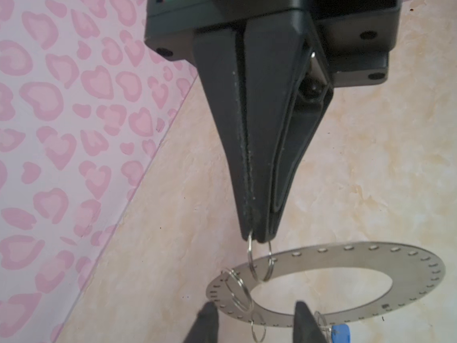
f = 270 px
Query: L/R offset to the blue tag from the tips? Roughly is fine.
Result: Right 9 cm
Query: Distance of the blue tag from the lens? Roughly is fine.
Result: 26 cm
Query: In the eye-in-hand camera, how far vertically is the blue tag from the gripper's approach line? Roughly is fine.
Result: Down 18 cm
